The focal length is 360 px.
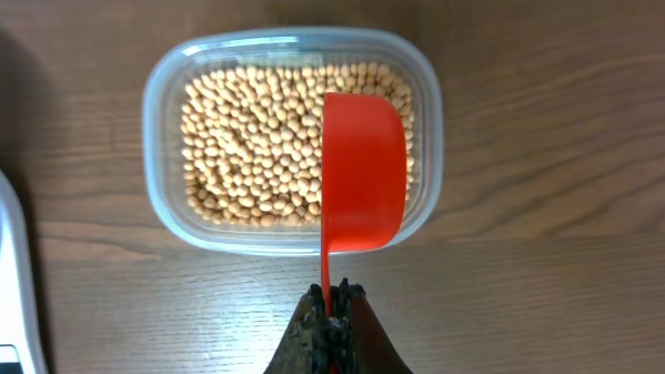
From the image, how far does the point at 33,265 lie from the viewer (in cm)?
27.6

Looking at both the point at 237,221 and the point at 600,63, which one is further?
the point at 600,63

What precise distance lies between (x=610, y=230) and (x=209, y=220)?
279mm

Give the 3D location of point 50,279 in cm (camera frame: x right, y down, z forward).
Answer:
(-22.4, 7.3, 27.6)

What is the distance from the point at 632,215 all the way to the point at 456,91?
155mm

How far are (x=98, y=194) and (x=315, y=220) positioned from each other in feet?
0.59

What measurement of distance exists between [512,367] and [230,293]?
8.73 inches

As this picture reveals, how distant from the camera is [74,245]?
10.78 inches

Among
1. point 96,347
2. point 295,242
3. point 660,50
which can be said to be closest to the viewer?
point 295,242

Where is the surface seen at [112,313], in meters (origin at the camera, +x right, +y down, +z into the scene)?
(-0.174, 0.100, 0.277)

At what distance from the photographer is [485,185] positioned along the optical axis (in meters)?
0.26

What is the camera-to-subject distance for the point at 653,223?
0.863ft

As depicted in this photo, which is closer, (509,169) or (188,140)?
(188,140)

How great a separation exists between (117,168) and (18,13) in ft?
0.44

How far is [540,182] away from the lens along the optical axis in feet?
0.86

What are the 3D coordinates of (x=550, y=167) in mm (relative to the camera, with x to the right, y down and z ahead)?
(156, -14, 261)

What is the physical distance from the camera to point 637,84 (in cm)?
25.6

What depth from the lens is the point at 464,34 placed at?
0.26 meters

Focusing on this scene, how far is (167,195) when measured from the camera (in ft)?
0.65

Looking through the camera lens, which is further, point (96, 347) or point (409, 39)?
point (96, 347)

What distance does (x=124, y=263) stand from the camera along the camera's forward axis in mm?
274

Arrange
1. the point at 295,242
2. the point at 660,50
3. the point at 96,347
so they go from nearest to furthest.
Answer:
the point at 295,242 < the point at 660,50 < the point at 96,347

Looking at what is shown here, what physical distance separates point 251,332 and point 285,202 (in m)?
0.13
